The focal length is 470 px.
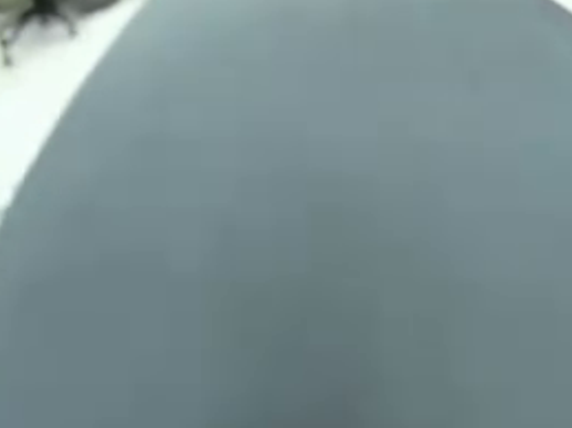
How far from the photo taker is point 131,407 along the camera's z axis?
0.230m

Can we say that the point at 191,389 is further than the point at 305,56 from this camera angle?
No

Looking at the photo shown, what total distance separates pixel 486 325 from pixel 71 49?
2.373 meters

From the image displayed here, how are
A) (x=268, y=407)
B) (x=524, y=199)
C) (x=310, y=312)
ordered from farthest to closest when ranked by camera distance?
(x=524, y=199), (x=310, y=312), (x=268, y=407)

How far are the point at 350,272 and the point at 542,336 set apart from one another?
0.120 metres

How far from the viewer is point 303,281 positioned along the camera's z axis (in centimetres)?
27.1

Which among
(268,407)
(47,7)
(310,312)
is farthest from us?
(47,7)

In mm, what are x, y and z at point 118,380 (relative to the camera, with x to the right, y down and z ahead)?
(-97, 88, 240)

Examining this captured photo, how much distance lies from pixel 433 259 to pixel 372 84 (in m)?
0.179

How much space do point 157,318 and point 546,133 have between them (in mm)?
327

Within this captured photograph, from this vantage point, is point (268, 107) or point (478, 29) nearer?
point (268, 107)

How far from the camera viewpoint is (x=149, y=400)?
0.231 m

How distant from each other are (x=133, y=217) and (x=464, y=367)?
0.759ft

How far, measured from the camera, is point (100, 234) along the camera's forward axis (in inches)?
12.04

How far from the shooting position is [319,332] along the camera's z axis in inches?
9.84

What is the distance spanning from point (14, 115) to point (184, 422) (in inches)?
80.24

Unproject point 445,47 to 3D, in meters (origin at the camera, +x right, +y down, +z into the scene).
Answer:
(0.149, -0.170, 0.428)

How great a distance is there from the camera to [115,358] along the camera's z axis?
249mm

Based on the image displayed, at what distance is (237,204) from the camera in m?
0.311

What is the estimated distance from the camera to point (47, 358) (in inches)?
9.90

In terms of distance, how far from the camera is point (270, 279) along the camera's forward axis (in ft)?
0.896

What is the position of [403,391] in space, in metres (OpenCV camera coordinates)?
(0.059, 0.091, 0.224)

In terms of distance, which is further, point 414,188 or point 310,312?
point 414,188
